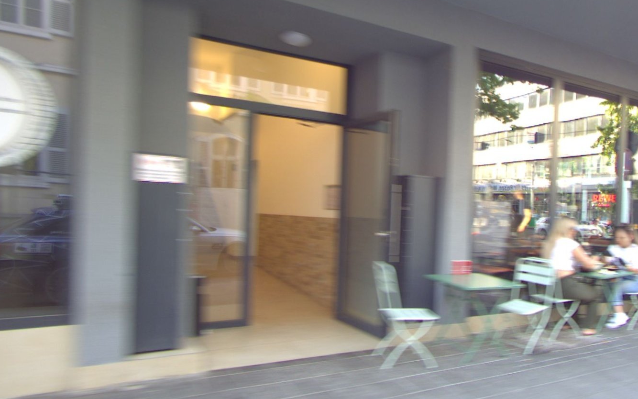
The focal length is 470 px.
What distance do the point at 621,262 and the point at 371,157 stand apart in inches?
167

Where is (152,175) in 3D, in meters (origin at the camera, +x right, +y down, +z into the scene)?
(-1.30, -0.17, 3.93)

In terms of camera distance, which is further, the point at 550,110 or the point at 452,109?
the point at 550,110

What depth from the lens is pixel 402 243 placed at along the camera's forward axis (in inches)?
198

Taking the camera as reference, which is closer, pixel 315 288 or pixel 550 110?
pixel 550 110

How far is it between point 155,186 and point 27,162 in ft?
2.76

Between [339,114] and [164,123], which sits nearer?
[164,123]

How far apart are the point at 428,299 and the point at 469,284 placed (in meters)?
0.67

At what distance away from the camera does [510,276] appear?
204 inches

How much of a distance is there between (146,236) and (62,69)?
129cm

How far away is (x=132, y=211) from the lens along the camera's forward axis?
388 centimetres

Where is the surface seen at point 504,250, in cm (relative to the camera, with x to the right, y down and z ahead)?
(239, 63, 582)

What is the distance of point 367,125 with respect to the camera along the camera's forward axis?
556 cm

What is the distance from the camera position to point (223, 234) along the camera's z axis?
1230 cm

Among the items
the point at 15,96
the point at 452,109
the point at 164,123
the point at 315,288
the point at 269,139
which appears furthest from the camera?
the point at 269,139

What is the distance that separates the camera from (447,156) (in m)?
5.02

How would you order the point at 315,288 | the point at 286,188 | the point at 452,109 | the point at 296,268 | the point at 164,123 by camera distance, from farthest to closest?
1. the point at 286,188
2. the point at 296,268
3. the point at 315,288
4. the point at 452,109
5. the point at 164,123

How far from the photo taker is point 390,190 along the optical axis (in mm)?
4913

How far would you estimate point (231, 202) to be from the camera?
10747mm

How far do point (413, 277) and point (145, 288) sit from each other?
8.56 feet

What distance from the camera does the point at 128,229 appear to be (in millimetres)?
3856

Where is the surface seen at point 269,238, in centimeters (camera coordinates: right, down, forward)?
(-89, 70, 878)

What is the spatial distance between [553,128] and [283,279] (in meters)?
4.71
